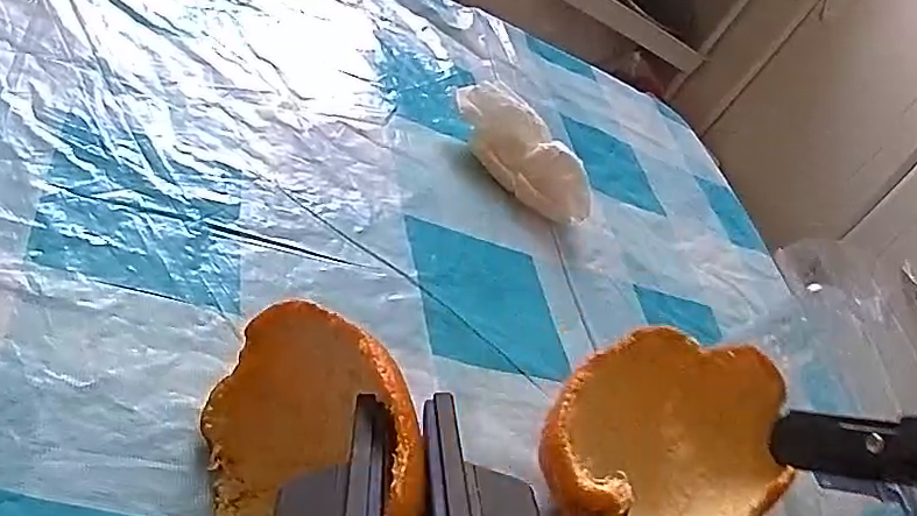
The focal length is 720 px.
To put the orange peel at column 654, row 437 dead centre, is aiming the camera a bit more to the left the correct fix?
no

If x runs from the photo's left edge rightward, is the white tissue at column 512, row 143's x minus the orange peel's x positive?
no

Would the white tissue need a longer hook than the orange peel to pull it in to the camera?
yes

